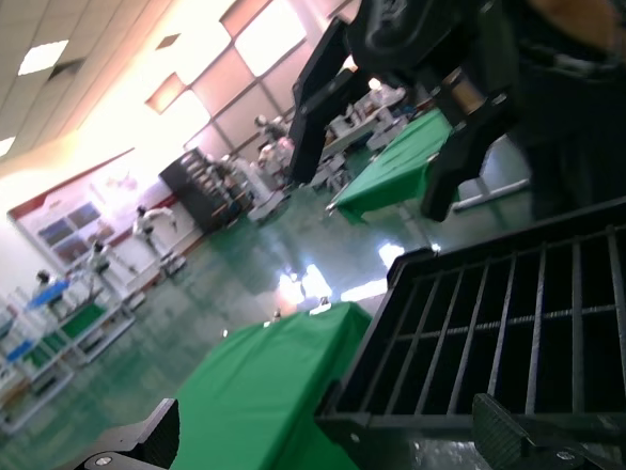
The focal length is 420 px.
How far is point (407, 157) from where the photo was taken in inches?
76.41

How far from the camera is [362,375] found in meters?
0.529

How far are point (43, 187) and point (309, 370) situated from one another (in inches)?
324.34

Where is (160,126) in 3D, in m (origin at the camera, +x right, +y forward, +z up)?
(-3.290, 9.008, 2.345)

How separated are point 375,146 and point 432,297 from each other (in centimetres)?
520.0

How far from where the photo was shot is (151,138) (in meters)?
8.827

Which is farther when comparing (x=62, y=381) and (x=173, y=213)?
(x=173, y=213)

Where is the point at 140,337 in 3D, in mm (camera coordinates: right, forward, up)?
(-2398, 5799, -1418)

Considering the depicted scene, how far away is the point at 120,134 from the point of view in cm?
851.1

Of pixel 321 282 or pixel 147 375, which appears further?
pixel 147 375

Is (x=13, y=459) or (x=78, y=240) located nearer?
(x=13, y=459)

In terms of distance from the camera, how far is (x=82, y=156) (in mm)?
8016

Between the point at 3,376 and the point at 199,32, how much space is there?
633.7 cm

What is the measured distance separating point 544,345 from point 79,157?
9.047m

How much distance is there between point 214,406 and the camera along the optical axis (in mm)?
1065

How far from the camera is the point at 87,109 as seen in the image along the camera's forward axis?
7680 mm

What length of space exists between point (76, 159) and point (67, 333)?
11.492ft

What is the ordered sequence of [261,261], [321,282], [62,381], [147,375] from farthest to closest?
[62,381] → [261,261] → [147,375] → [321,282]

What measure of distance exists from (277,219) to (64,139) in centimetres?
452.7

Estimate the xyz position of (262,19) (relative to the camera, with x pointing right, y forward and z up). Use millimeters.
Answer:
(-860, 7054, 3653)

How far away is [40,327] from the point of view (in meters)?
6.179

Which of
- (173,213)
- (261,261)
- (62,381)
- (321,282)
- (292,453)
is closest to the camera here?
(292,453)

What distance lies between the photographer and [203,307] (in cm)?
522.4
